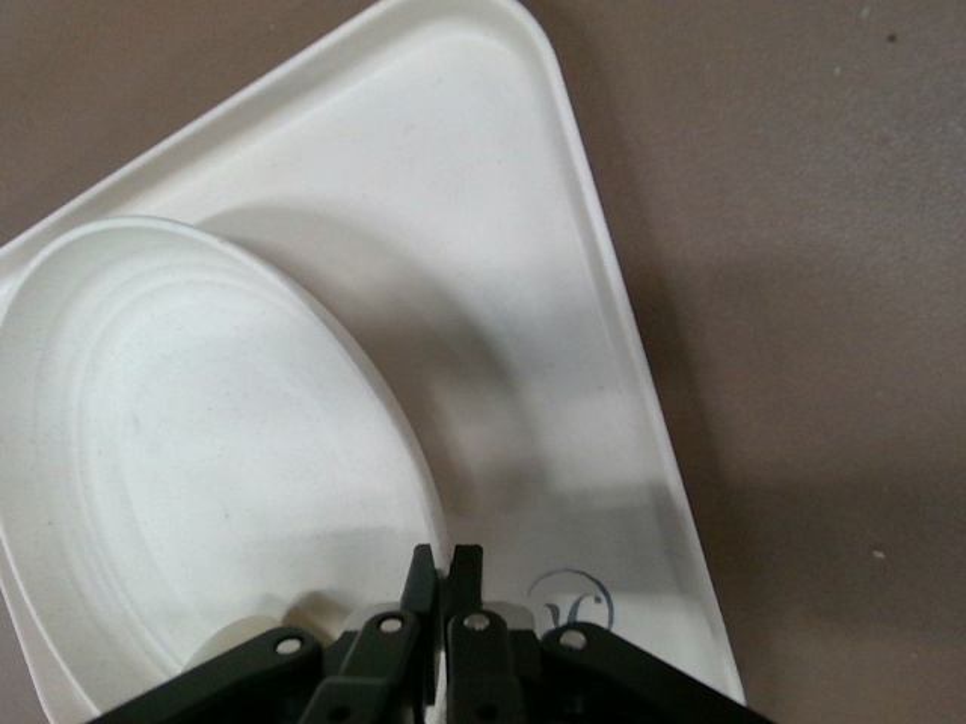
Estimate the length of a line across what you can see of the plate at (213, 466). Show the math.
Actual size ~ 14.0 cm
Edges: (124, 217), (250, 616)
Size in the image = sqrt((250 - 124)**2 + (616 - 217)**2) = 418 px
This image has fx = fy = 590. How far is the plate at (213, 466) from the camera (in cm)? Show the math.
Depth = focal length * actual size / size in the image = 590 * 14.0 / 418 = 19.8 cm
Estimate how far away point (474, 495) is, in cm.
17.2
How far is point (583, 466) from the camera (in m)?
0.158
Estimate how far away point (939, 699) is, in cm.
13.5
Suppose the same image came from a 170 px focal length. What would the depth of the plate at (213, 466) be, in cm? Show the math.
Depth = focal length * actual size / size in the image = 170 * 14.0 / 418 = 5.7 cm
